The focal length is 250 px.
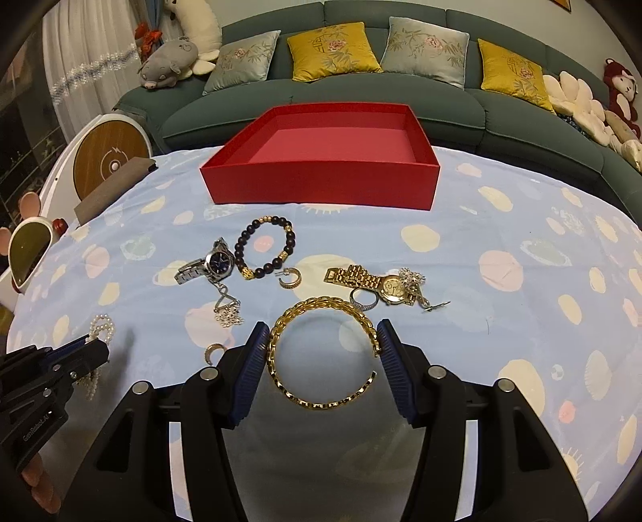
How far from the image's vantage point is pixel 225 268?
0.196m

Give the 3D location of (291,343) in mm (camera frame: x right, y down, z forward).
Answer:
(-19, 53, 153)

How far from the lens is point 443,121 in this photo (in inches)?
26.19

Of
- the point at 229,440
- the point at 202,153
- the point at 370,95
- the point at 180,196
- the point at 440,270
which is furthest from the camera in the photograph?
the point at 370,95

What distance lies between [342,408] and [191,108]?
1286mm

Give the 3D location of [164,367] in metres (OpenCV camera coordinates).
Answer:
(-0.116, 0.079, 0.143)

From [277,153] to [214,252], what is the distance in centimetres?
21.3

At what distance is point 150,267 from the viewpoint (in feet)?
0.696

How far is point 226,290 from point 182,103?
4.490 feet

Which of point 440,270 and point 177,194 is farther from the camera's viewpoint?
point 177,194

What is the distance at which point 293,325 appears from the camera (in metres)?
0.162

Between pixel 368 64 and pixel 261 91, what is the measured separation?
509 millimetres

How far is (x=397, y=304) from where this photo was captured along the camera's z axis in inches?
6.45

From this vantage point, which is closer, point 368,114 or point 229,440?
point 229,440

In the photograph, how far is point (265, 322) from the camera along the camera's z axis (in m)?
0.165

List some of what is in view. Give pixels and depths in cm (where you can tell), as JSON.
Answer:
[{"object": "red box", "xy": [321, 160], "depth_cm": 20.5}, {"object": "gold chain bangle", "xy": [321, 353]}, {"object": "dark bead bracelet", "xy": [267, 249]}]

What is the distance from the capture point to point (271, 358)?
115mm

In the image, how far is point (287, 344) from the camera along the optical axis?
0.501ft
